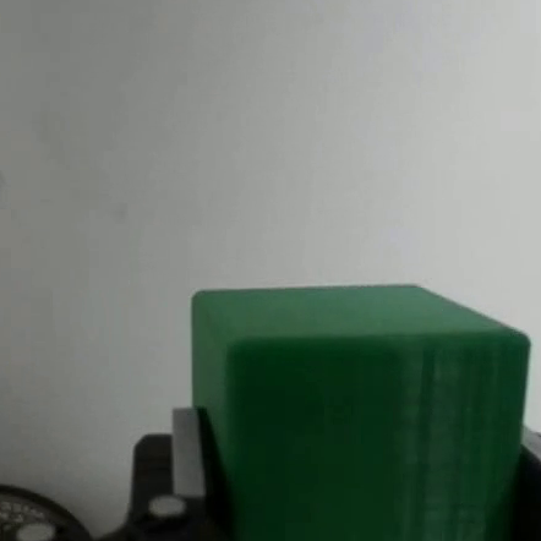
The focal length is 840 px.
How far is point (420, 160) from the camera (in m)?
0.27
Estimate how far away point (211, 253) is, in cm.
27.2
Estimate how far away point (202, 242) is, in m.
0.27
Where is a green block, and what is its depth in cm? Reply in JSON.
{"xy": [359, 382], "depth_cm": 13.8}
